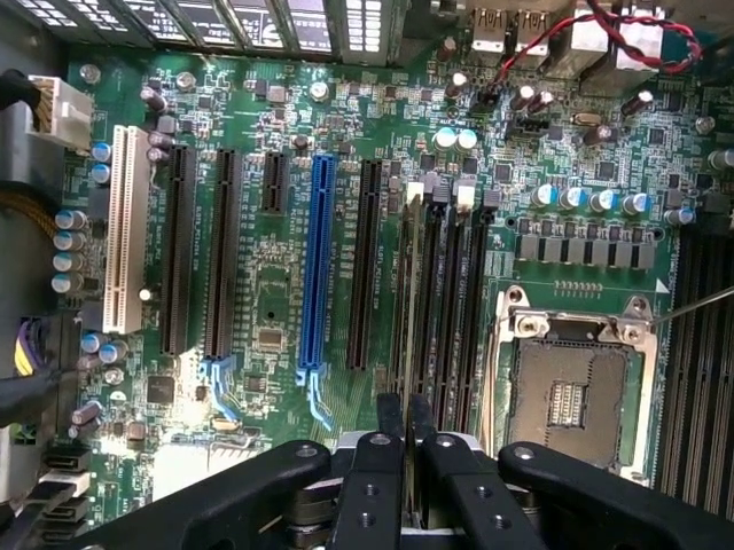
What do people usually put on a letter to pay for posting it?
A postage stamp
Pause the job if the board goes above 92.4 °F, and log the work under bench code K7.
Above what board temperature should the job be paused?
92.4 °F
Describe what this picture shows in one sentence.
A black gripper holds a thin upright piece over a green circuit board with rows of slots, small electronic parts and a square metal-framed socket.
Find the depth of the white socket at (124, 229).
18.3cm.
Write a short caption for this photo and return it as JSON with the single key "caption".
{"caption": "A black gripper reaching over a green computer motherboard"}
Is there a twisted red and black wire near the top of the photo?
Yes, a twisted red and black wire is near the top right.
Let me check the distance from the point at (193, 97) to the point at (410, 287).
roughly 12.5cm
